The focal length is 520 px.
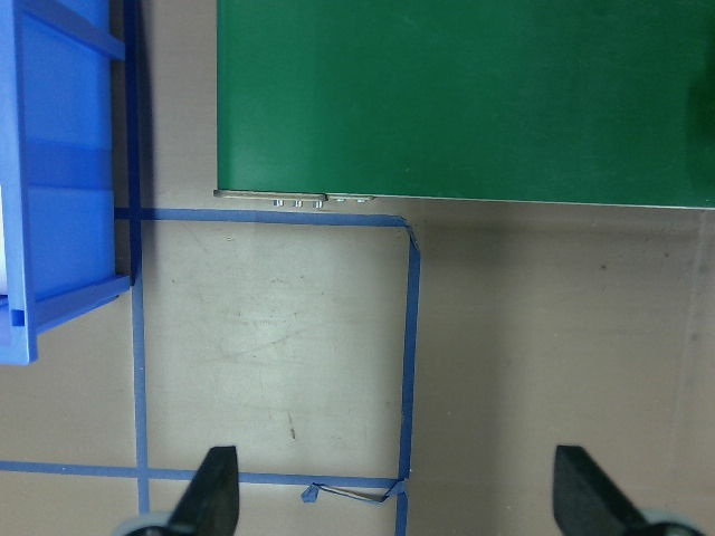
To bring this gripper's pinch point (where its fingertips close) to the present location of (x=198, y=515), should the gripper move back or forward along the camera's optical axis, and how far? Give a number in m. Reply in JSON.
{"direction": "back", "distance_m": 0.049}

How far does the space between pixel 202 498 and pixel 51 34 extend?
34.5cm

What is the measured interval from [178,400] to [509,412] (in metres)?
0.298

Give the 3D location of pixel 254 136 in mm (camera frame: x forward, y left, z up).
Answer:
(360, 74, 93)

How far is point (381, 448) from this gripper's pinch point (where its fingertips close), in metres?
0.327

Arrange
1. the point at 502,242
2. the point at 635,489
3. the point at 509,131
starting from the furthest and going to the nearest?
the point at 635,489, the point at 502,242, the point at 509,131

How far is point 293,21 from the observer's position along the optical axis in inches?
13.72

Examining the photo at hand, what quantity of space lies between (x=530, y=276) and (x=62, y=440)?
1.469ft

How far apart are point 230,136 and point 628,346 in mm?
372

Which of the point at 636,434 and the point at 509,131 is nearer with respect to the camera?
the point at 509,131

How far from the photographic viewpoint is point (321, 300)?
0.451 meters

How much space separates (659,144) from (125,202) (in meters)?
0.415

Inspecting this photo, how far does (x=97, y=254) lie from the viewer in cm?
41.6

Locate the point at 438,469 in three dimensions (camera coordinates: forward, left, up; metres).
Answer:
(0.472, -0.071, -0.182)

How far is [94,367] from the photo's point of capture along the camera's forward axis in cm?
46.4

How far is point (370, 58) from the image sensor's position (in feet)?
1.153

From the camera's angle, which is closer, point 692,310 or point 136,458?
point 692,310

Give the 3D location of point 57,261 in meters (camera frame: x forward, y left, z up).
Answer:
(0.359, 0.210, 0.006)

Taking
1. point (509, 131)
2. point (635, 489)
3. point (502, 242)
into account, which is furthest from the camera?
point (635, 489)

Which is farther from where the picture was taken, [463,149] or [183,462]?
[183,462]

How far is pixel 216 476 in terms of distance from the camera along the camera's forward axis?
0.413 feet

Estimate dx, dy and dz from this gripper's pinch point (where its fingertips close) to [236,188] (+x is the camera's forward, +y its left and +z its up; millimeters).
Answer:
(205, 100, 115)

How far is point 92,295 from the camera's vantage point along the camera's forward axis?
15.40 inches

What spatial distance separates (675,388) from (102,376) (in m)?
0.510

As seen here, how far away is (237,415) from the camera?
1.536ft

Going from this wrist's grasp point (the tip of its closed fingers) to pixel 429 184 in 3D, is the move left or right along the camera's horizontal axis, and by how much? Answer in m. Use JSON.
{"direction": "right", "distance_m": 0.036}

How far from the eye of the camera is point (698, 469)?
1.533 ft
